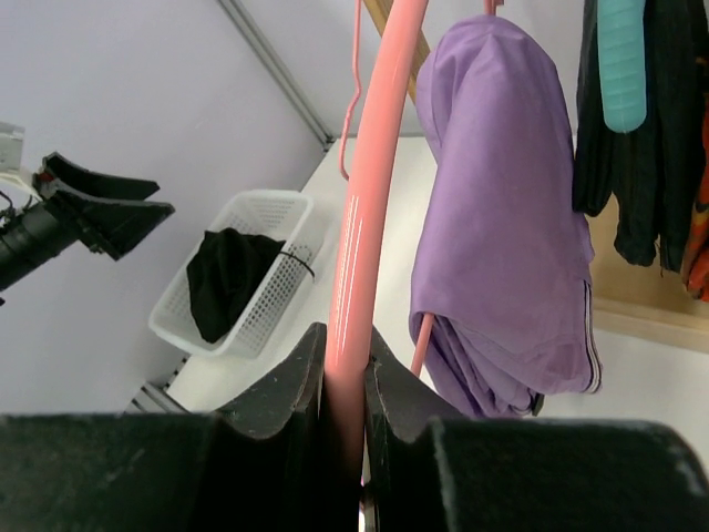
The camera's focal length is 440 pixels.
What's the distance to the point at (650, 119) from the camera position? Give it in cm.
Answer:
29.8 cm
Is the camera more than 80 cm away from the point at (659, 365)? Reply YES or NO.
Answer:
NO
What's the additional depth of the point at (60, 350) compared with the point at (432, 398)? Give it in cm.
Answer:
70.3 cm
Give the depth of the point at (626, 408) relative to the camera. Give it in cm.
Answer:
47.0 cm
